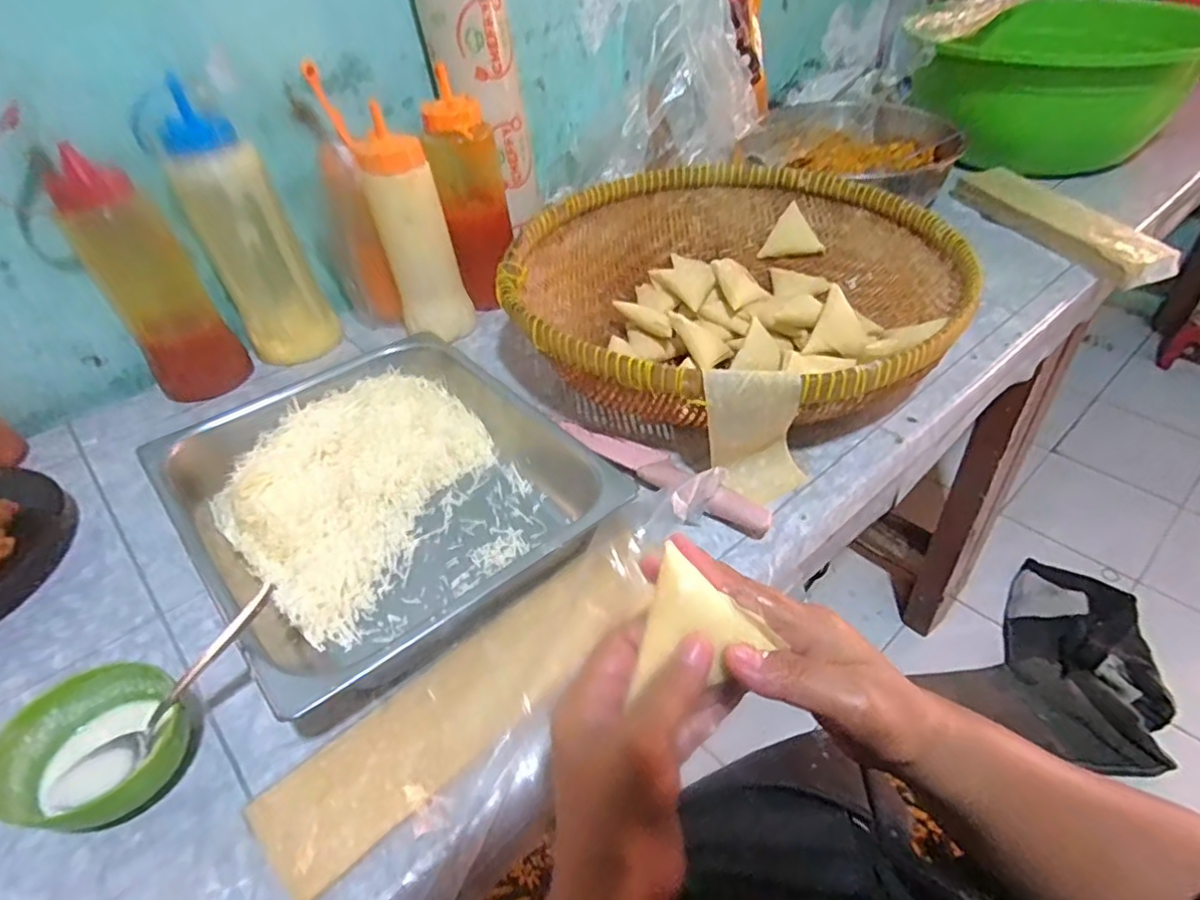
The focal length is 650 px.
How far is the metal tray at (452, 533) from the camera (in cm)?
50.3
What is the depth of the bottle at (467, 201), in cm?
70.2
